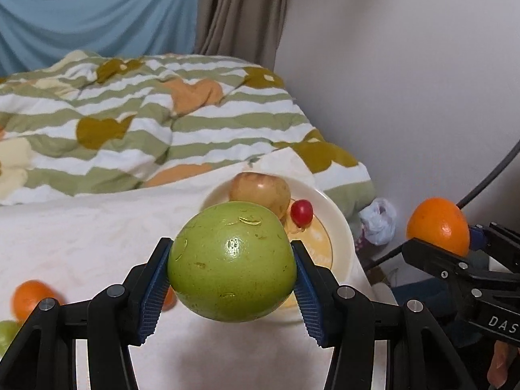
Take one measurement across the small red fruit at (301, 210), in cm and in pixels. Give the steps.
True span: about 3.8 cm
Edge pixels: (301, 199), (301, 228)
Span in the image = 228 - 199 = 29 px
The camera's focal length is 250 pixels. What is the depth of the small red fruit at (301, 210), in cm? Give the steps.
Depth = focal length * true span / span in the image = 250 * 3.8 / 29 = 32.8 cm
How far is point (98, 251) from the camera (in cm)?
25.3
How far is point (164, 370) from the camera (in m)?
0.181
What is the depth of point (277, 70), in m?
1.252
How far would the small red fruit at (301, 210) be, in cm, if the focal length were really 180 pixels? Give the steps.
Depth = focal length * true span / span in the image = 180 * 3.8 / 29 = 23.6 cm
